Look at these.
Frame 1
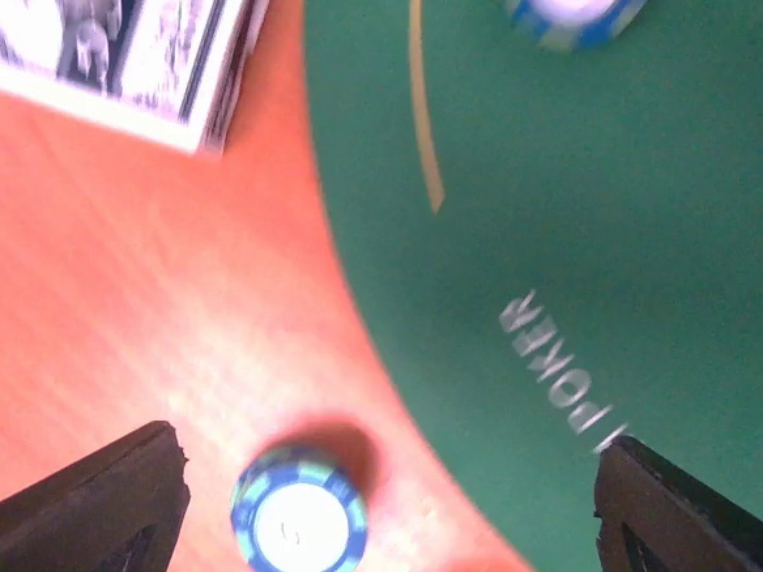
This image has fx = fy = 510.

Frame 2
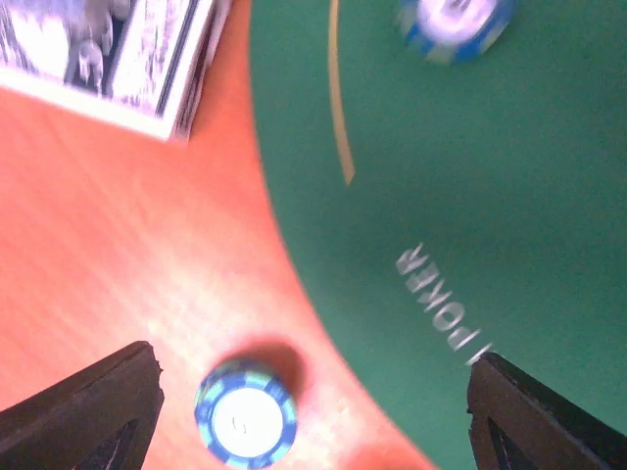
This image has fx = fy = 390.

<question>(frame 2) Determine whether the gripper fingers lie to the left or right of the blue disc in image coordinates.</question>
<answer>left</answer>
